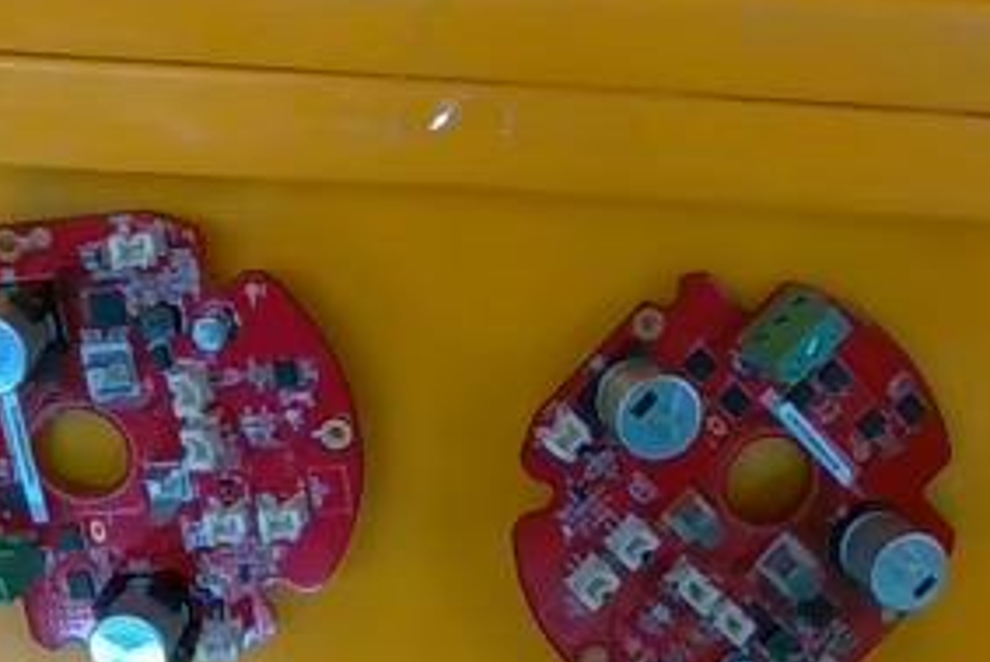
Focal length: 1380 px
Query: Which half of the photo should I crop off to keep the red circuit board at pixel (652, 586), left or right?
Result: left
Query: If the ratio of the length of the red circuit board at pixel (652, 586) to the length of the cylindrical component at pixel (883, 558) were reported as greater than 1, would that be an error?
Result: no
Query: If you stood in front of the camera facing into its lens, which hand would be on the side of the cylindrical component: right or left?
Result: left
Query: Photographed from the same distance, which would take up more pixels in the image, the cylindrical component or the red circuit board at pixel (652, 586)?
Result: the red circuit board
Query: To hide the red circuit board at pixel (652, 586), which half of the photo should you cover, the left or right?
Result: right
